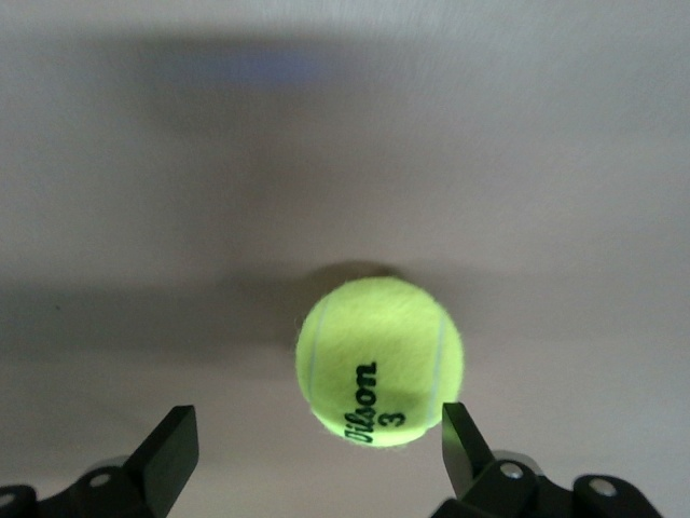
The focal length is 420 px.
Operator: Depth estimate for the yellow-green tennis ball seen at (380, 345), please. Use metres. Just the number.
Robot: 0.151
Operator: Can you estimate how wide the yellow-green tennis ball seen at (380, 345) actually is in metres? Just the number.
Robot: 0.066
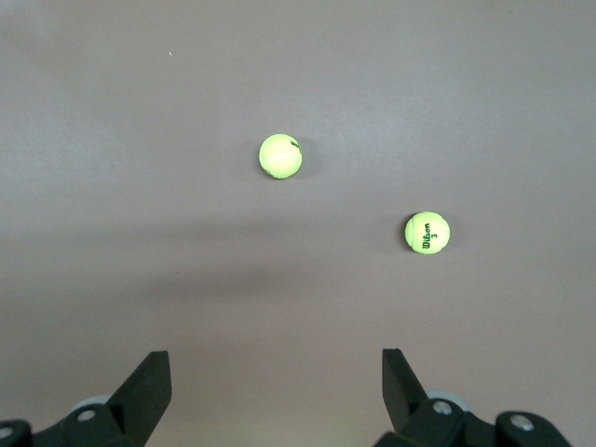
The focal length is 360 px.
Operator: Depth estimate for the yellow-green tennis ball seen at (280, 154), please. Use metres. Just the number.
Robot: 0.541
